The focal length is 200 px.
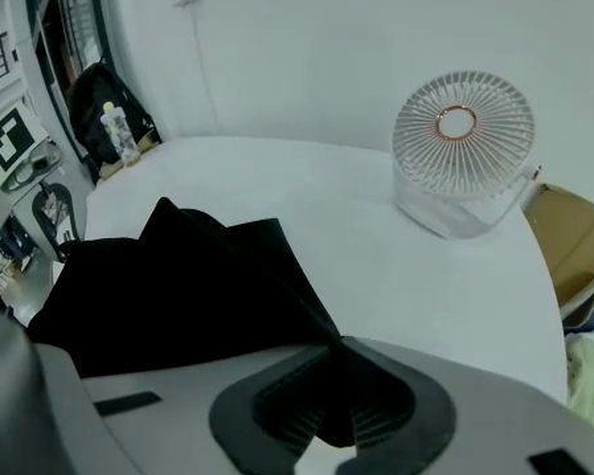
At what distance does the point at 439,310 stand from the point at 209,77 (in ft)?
2.71

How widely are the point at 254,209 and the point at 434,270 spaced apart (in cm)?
25.3

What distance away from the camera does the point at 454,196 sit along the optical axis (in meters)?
0.14

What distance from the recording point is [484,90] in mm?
112

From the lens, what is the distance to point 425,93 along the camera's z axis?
164 mm

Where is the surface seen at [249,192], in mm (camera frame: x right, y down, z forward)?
(-82, -76, 341)

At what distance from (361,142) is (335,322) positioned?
0.49 meters

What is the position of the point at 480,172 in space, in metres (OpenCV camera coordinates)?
(0.153, -0.058, 0.121)

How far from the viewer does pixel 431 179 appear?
0.519 feet

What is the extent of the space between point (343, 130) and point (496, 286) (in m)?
0.51

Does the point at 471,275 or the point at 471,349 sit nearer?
the point at 471,349

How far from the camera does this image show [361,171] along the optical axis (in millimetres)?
329

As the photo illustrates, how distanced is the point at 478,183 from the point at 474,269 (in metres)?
0.10

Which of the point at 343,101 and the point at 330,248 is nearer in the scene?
the point at 330,248

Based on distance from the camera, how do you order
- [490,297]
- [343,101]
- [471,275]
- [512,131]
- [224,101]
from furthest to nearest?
1. [224,101]
2. [343,101]
3. [471,275]
4. [490,297]
5. [512,131]

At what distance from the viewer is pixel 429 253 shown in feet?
0.62

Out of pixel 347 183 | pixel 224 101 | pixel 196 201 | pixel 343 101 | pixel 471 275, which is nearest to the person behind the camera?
pixel 471 275

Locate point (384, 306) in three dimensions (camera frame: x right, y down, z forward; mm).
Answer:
(77, 63, 162)

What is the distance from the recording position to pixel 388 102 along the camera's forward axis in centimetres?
39.7

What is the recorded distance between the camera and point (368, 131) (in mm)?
469

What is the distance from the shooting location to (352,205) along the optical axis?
267 millimetres

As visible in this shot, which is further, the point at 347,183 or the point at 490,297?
the point at 347,183

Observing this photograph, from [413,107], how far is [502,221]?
0.21m
